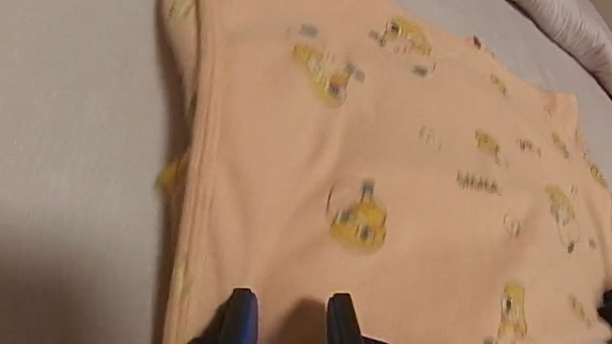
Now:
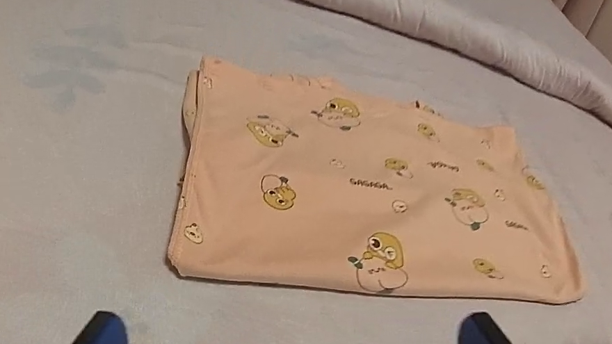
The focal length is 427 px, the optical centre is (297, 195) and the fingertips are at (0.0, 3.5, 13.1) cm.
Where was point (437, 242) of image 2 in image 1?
[546, 281]
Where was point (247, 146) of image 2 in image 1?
[300, 110]
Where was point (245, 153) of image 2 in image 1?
[299, 129]
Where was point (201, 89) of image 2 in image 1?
out of view
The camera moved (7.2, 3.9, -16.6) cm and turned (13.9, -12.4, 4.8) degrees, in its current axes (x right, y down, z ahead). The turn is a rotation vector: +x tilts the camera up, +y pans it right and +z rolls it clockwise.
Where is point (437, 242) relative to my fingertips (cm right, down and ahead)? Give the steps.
Same point in image 1: (546, 281)
Lens distortion: too large to triangulate
Depth by eye ≈ 31.8 cm
Right of the camera ≈ 10.9 cm
Down from the camera ≈ 3.7 cm
From the fingertips = (right, down, depth) − fingertips = (10.9, 3.7, 31.8) − (0.0, 3.5, 13.1) = (10.9, 0.2, 18.7) cm
Would closing now pinch that exact spot? no
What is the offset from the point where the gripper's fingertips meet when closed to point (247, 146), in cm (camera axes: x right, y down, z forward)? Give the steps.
Same point in image 1: (300, 110)
Lens distortion: small
With the camera's turn undone = (300, 110) rotated by (-13.9, 12.4, -4.8) degrees = (391, 210)
Parallax in x = 391 − 247 = 144 px
Pixels from centre = 391 − 297 = 94 px
Depth = (focal length × move right − pixels from centre × move ahead) ÷ parallax = (427 × 7.2 − 94 × (-16.6)) ÷ 144 = (3074.4 − (-1560.4)) ÷ 144 = 4634.8 ÷ 144 = 32.2 cm
Right of the camera = (x − centre x) × depth ÷ focal length = (247 − 297) × 32.2 ÷ 427 = -3.8 cm
Down from the camera = (y − centre y) × depth ÷ focal length = (146 − 195) × 32.2 ÷ 427 = -3.7 cm
From the fingertips = (right, down, depth) − fingertips = (-3.8, -3.7, 32.2) − (0.0, 3.5, 13.1) = (-3.8, -7.2, 19.1) cm
Would closing now pinch that exact spot? no
